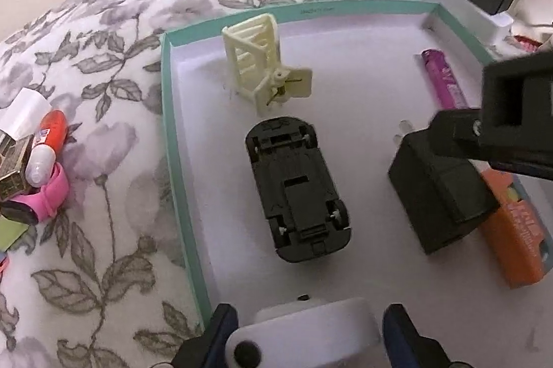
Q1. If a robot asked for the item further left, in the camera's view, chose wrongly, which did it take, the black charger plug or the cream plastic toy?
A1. the black charger plug

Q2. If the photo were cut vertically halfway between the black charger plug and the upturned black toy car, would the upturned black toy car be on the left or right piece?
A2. left

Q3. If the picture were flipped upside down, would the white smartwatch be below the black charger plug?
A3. no

